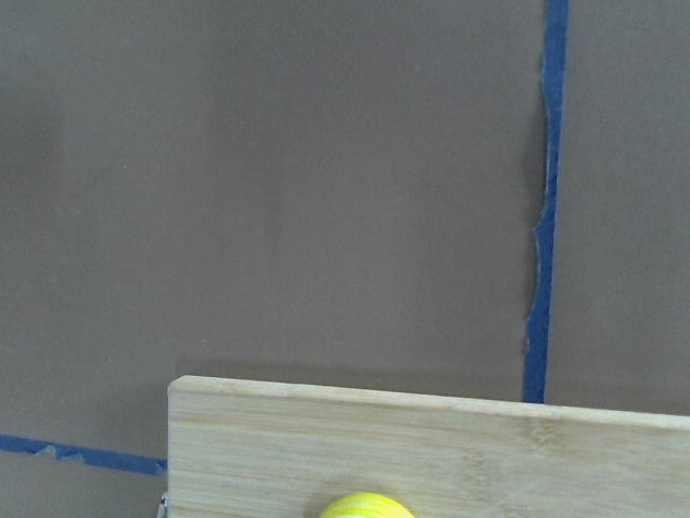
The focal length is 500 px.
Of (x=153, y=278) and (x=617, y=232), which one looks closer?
(x=617, y=232)

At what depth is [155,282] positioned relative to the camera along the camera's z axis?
283 millimetres

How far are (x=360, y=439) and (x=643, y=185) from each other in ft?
0.575

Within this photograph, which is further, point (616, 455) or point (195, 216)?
point (195, 216)

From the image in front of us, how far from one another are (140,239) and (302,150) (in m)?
0.106

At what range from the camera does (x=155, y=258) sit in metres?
0.282

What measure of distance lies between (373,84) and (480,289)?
11.4cm

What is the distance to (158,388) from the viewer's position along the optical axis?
28.5 centimetres

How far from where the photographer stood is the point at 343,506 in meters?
0.235

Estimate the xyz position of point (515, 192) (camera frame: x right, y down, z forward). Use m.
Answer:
(0.081, -0.031, 0.239)

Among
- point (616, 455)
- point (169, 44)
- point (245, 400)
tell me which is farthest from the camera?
point (169, 44)

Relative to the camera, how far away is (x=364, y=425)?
24.1cm

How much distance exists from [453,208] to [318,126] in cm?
8.0

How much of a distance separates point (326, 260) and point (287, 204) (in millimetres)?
36

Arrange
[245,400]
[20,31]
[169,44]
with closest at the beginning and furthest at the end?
[245,400] < [169,44] < [20,31]

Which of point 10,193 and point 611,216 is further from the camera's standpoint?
point 10,193

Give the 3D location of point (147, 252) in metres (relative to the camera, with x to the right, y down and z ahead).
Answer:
(-0.110, -0.003, 0.283)

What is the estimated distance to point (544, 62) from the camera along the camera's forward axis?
23.3cm

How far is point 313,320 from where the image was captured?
26.3 cm

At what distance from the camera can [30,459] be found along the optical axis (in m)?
0.308

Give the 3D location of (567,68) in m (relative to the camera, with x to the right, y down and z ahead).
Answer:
(0.102, -0.088, 0.231)

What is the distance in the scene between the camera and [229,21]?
0.872 ft

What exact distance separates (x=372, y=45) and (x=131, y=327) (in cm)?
20.2
